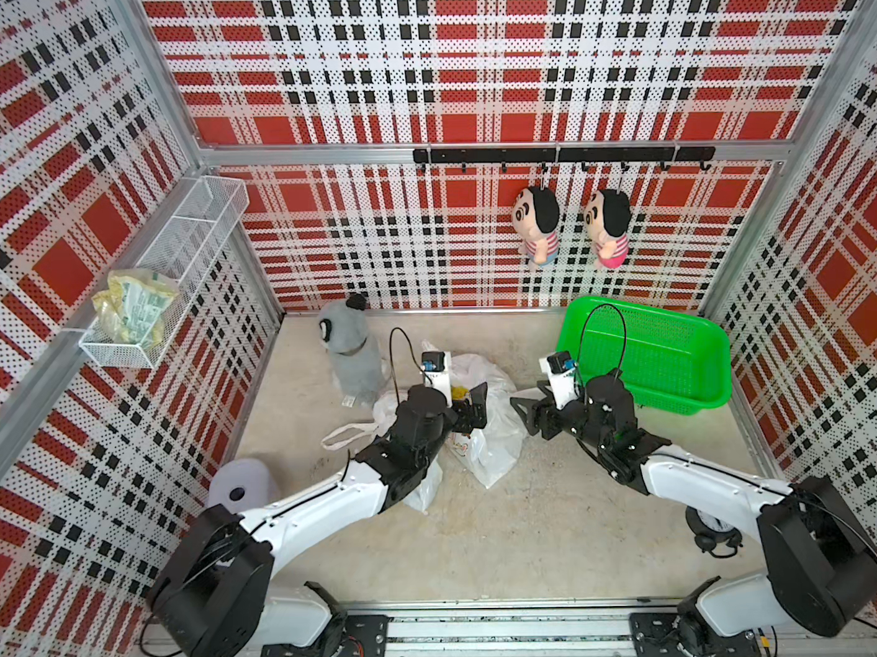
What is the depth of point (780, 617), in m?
0.51
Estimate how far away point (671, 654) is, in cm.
73.0
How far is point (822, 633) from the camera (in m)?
0.44
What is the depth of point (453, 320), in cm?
125.8
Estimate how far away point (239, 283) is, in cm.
110.9
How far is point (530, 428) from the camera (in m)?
0.78
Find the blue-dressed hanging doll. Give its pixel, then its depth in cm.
(536, 208), 92.8 cm
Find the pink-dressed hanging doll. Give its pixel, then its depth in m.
(607, 216), 0.940 m
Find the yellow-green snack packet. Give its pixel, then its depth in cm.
(132, 306), 63.8 cm
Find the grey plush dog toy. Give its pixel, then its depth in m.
(356, 364), 1.007 m
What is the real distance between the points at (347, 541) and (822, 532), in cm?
73.0
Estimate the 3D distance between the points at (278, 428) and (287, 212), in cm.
49.2
